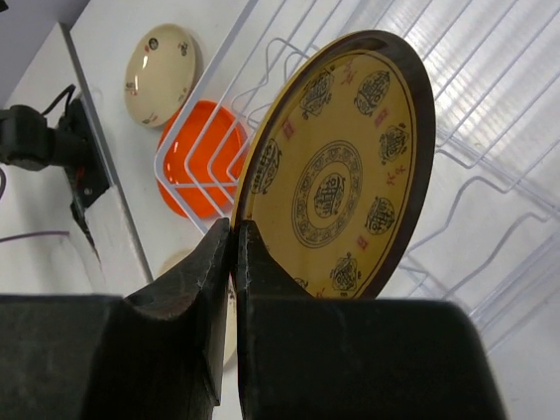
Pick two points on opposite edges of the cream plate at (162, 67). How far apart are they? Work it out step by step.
Real span ≈ 15.1 cm
Edge pixels: (137, 122), (183, 28)
Span in pixels = √((183 - 137)² + (122 - 28)²) = 105 px
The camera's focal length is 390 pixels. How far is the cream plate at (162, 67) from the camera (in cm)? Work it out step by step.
Depth = focal length · real span / span in pixels = 390 · 15.1 / 105 = 56.1 cm
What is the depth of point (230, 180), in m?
0.47
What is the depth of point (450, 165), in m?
0.33
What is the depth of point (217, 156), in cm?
48.2
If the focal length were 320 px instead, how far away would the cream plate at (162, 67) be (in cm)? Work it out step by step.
Depth = focal length · real span / span in pixels = 320 · 15.1 / 105 = 46.0 cm
